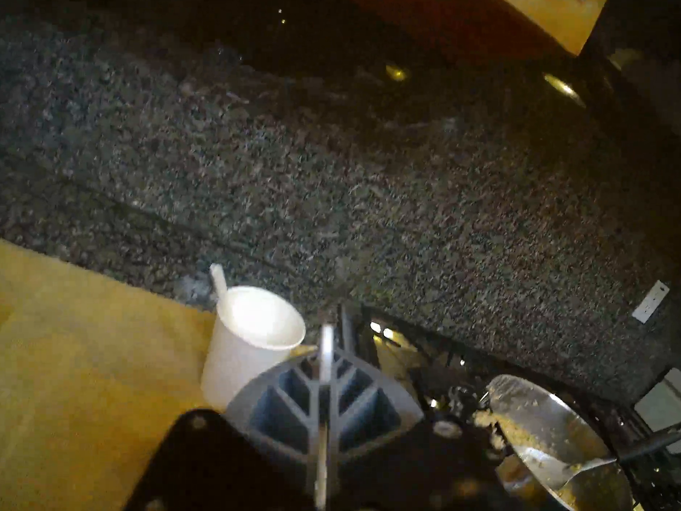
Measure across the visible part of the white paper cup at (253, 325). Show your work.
Real span ~ 10.3 cm
Edge pixels: (203, 368), (285, 300)
Span in pixels = sqrt((285 - 203)**2 + (368 - 300)**2) = 107 px
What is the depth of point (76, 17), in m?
0.468
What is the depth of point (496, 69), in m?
0.544
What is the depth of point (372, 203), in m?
0.632
